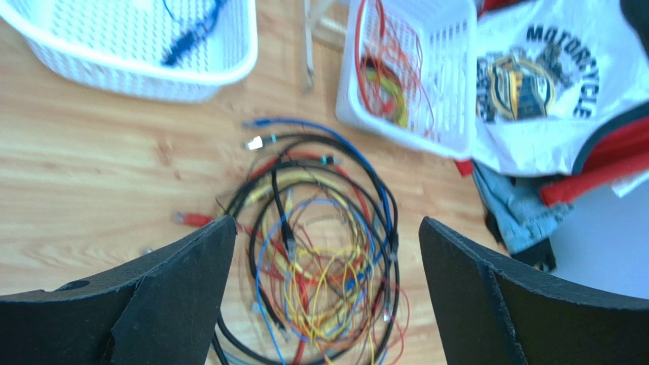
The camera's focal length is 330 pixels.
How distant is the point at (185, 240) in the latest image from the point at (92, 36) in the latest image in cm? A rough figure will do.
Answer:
40cm
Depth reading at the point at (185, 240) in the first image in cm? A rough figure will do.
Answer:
11cm
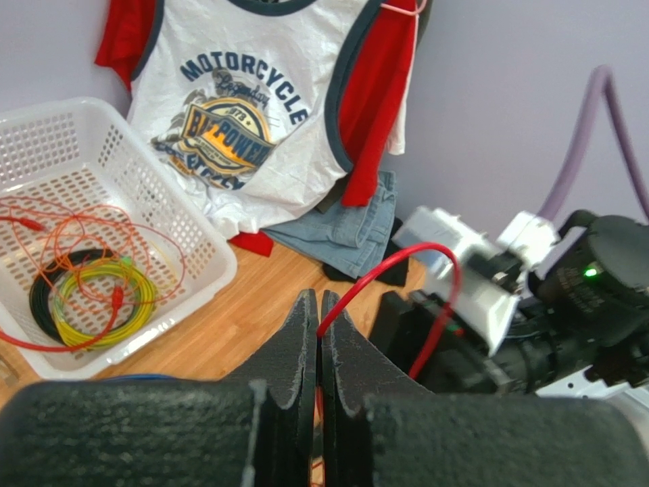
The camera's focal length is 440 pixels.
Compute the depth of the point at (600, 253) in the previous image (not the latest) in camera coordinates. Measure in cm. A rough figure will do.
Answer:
68cm
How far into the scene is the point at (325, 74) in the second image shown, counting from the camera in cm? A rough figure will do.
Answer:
61cm
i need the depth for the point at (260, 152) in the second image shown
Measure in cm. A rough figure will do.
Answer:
67cm
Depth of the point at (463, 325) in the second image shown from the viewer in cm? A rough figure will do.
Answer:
23cm
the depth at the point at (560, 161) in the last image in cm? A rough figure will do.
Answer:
65cm
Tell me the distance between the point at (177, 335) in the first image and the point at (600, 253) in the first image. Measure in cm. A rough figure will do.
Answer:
86cm
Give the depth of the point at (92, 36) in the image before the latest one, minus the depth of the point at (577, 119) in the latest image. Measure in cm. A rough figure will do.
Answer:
-24cm
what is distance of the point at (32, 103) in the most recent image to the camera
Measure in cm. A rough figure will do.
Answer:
62cm
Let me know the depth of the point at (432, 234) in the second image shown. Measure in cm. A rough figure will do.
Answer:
21cm
